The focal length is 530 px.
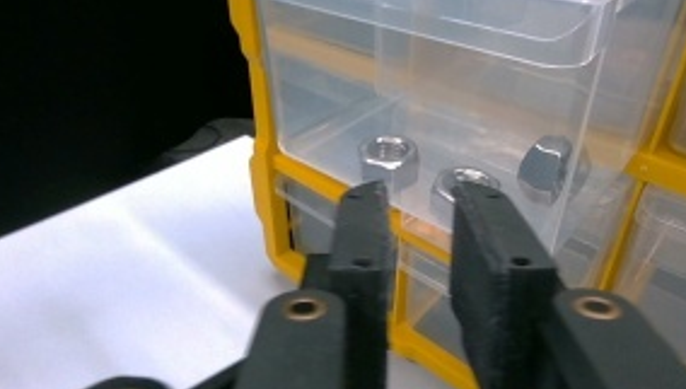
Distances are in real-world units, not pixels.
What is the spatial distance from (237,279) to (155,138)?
4.210 feet

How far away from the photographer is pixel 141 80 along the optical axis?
1.502 metres

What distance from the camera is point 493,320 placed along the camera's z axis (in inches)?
3.11

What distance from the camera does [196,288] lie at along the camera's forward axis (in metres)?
0.447

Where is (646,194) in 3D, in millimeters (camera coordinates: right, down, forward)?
(125, 0, 208)

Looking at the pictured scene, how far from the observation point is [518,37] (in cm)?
10.8

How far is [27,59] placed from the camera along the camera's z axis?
124.4 centimetres

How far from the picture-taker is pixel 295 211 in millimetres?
416

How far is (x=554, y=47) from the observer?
0.104 m

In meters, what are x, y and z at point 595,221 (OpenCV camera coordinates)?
(0.114, 0.012, 0.230)

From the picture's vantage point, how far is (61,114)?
1.362 meters

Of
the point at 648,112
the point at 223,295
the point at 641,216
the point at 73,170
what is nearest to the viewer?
the point at 648,112

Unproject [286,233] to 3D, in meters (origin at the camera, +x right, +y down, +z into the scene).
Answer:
(-0.046, 0.032, 0.435)

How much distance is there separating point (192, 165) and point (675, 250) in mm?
513

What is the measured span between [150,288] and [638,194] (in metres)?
0.378

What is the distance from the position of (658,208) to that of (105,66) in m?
1.445

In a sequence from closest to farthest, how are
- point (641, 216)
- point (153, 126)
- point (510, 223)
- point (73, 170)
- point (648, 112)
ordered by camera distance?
point (510, 223) < point (648, 112) < point (641, 216) < point (73, 170) < point (153, 126)

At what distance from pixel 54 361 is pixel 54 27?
1113 mm

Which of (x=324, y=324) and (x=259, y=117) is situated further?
(x=259, y=117)

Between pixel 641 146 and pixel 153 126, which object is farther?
pixel 153 126

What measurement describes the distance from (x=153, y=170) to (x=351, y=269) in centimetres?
168.8

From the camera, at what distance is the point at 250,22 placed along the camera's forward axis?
0.339 m

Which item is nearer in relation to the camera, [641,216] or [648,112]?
[648,112]
